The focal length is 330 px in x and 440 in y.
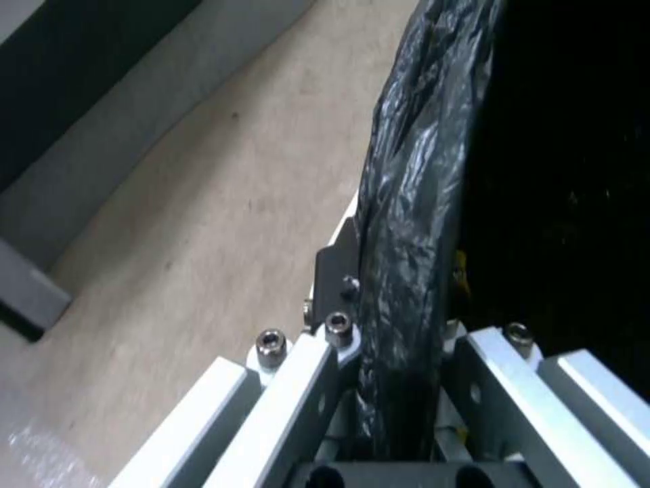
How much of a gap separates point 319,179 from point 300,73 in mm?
308

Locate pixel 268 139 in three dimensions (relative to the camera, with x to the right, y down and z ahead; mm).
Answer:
(-122, -171, 709)

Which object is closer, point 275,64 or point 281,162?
point 281,162

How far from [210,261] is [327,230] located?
0.206 meters

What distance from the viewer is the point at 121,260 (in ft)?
2.003

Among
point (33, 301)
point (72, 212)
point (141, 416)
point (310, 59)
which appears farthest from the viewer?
point (310, 59)

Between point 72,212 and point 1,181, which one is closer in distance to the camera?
point 1,181

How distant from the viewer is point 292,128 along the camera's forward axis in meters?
0.718

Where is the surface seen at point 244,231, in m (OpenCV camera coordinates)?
(-0.144, -0.020, 0.590)

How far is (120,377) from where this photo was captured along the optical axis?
0.493 meters

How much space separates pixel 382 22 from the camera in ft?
2.888

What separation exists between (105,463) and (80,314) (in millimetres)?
226

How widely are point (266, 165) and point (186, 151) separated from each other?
209 millimetres

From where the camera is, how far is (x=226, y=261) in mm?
564

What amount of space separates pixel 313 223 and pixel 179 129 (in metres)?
0.434

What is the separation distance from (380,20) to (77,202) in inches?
31.15

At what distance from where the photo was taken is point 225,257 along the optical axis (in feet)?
1.863

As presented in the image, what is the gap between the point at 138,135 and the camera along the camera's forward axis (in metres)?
0.724

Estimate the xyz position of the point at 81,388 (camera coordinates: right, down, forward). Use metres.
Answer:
(-0.372, 0.162, 0.497)

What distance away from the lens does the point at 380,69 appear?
2.529 ft

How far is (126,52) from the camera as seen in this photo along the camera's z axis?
1.935 ft

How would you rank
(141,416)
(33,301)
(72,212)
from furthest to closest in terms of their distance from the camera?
1. (72,212)
2. (33,301)
3. (141,416)
